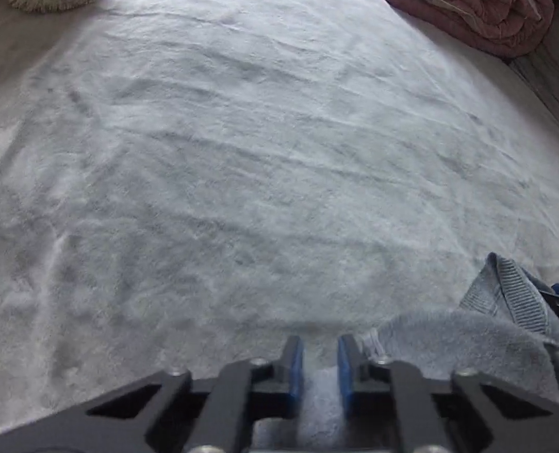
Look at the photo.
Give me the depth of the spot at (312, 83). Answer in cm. Around 33.6 centimetres.
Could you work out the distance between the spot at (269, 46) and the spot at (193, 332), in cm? About 29.6 centimetres.
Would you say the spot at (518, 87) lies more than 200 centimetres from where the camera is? no
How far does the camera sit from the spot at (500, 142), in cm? It's 46.5 centimetres away.
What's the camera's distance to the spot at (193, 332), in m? 0.161 metres.
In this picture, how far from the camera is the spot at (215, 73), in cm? Roughly 28.7 centimetres.
